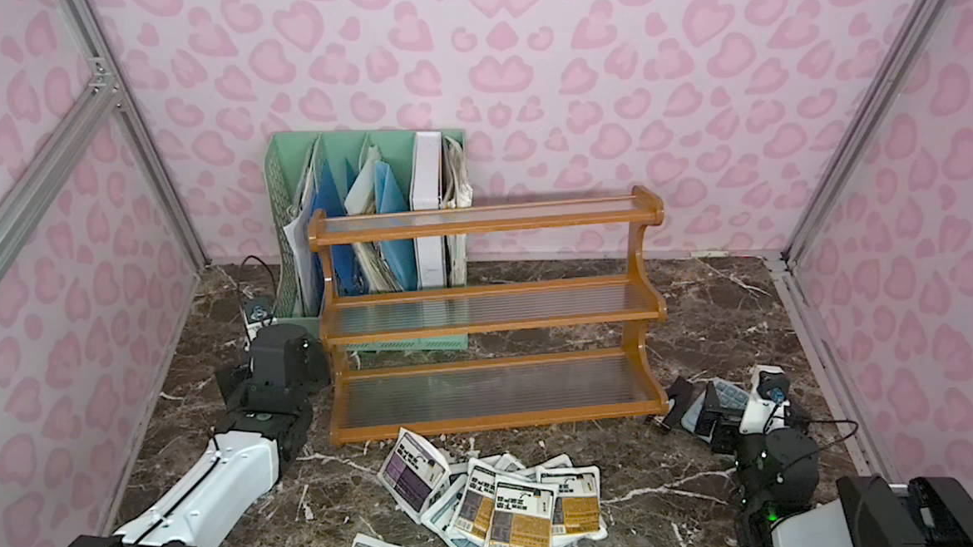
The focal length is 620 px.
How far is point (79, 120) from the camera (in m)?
0.870
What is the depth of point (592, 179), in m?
1.145
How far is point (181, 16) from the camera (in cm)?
91.0
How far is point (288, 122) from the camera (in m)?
1.052
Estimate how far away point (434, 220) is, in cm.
97.2
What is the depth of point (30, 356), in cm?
81.2
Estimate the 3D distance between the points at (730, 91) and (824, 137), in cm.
20.5
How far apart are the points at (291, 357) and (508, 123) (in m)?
0.583
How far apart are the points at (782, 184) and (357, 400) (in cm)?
86.4
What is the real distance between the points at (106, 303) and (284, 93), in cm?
43.8
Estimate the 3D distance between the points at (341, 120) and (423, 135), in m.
0.140
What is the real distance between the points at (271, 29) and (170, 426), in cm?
64.2
